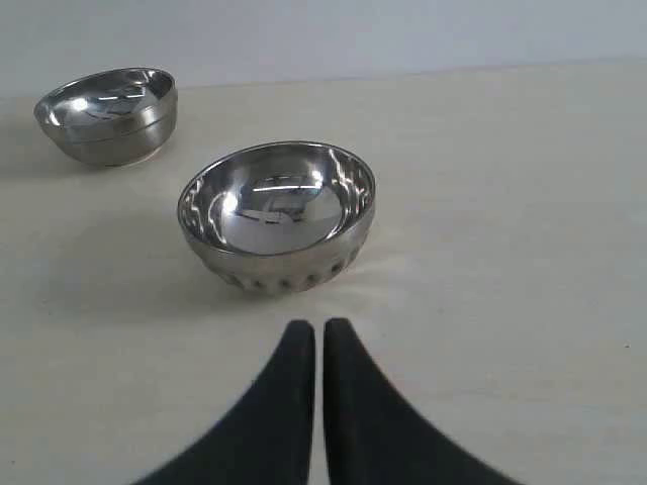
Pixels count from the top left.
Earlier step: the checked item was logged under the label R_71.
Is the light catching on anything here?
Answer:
Yes, there are bright reflections inside the bowls.
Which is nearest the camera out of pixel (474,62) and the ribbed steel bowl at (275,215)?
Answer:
The nearer one is the ribbed steel bowl at (275,215).
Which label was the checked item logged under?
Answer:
R_71
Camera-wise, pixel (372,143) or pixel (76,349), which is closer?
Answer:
Pixel (76,349) is closer.
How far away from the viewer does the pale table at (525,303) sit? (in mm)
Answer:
Roughly 333 mm.
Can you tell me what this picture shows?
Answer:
Two shiny metal bowls sit on a pale surface, with dark gripper fingers reaching in from the bottom edge.
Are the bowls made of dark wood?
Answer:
No, they're shiny metal.
